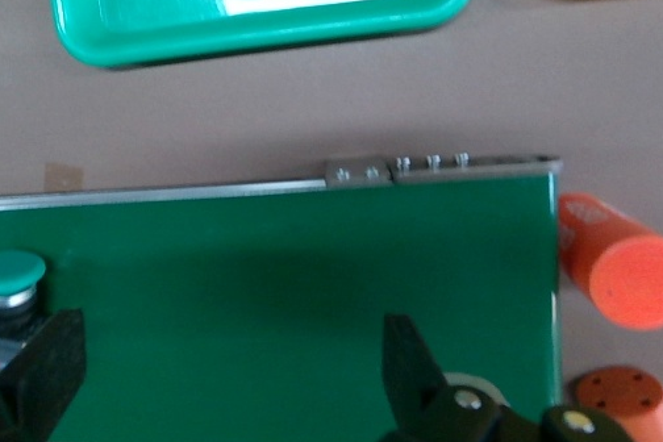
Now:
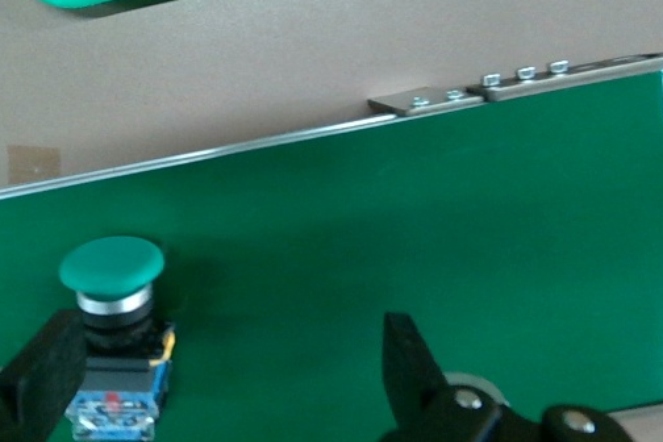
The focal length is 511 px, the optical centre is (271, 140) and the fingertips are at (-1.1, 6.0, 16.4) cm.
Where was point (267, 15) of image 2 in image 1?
[252, 82]
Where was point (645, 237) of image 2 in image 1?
[529, 300]
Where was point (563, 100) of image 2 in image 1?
[461, 188]
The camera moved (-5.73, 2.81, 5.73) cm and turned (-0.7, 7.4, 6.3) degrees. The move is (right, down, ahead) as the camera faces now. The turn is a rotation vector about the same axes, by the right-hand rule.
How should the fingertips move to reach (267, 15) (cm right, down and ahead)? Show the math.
Match in image 1: (252, 82)
Lens distortion: small
Without the rotation = (252, 82) rotated by (0.7, -7.4, -6.3) degrees = (179, 81)
Disparity in x = 179 - 267 = -88 px
Pixels from centre = 179 - 271 = -92 px
Depth = (focal length * move right - pixels from centre * move ahead) / disparity = (511 * (-5.73) - (-92) * 5.73) / (-88) = (-2928.03 - (-527.16)) / (-88) = -2400.87 / (-88) = 27.3 cm
Right of the camera = (x - centre x) * depth / focal length = (267 - 271) * 27.3 / 511 = -0.2 cm
Down from the camera = (y - centre y) * depth / focal length = (15 - 140) * 27.3 / 511 = -6.7 cm
Offset = (right, down, depth) - fingertips = (-0.2, -6.7, 27.3) - (-1.1, 6.0, 16.4) = (0.9, -12.7, 10.9) cm
If I closed now, would that point be between the fingertips? no
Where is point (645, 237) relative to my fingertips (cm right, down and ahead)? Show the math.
Match in image 1: (529, 300)
Lens distortion: small
Without the rotation = (529, 300) rotated by (0.7, -7.4, -6.3) degrees = (465, 261)
Disparity in x = 465 - 645 = -180 px
Pixels from centre = 465 - 271 = 194 px
Depth = (focal length * move right - pixels from centre * move ahead) / disparity = (511 * (-5.73) - 194 * 5.73) / (-180) = (-2928.03 - 1111.62) / (-180) = -4039.65 / (-180) = 22.4 cm
Right of the camera ≈ 16.6 cm
Down from the camera ≈ 4.3 cm
Offset = (right, down, depth) - fingertips = (16.6, 4.3, 22.4) - (-1.1, 6.0, 16.4) = (17.7, -1.7, 6.0) cm
If I closed now, would that point be between the fingertips? no
